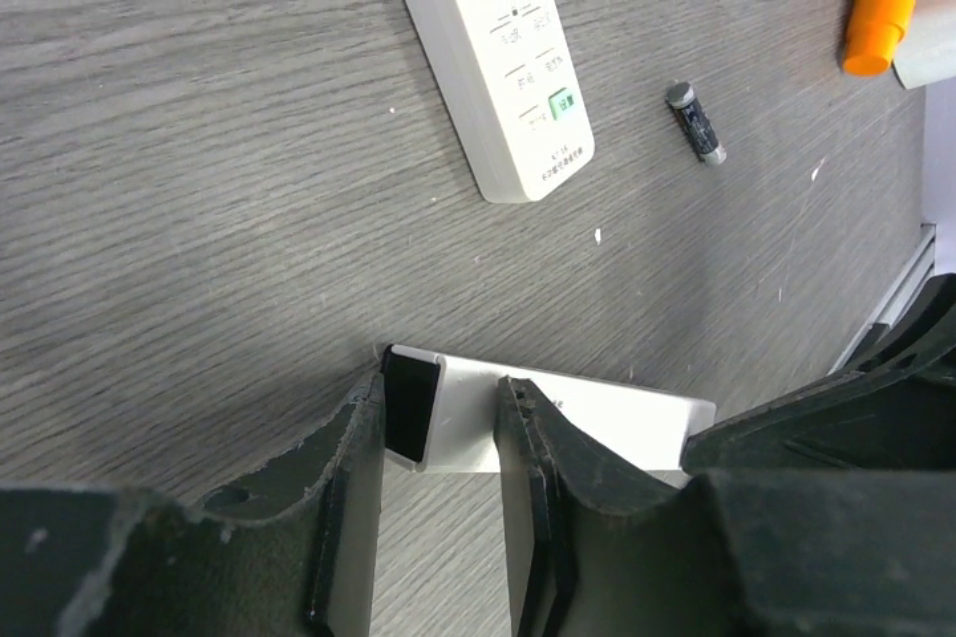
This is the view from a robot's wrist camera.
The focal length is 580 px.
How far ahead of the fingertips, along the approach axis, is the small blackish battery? 13.4 cm
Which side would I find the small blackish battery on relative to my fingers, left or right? Right
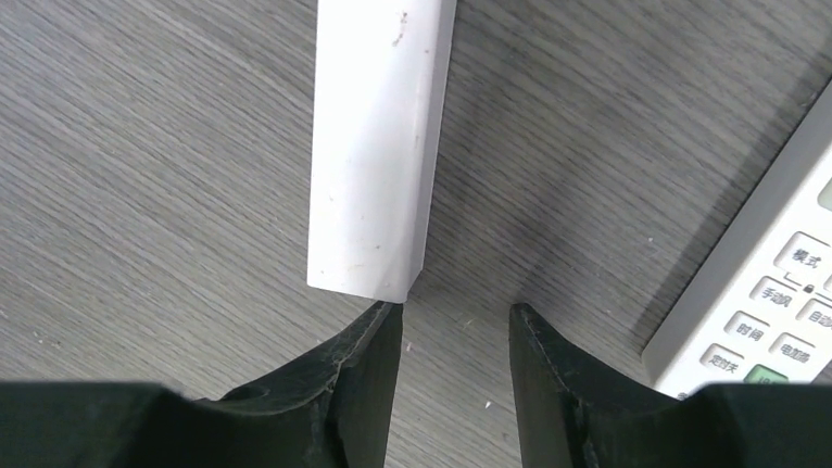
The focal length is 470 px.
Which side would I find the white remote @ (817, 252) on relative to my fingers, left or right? Right
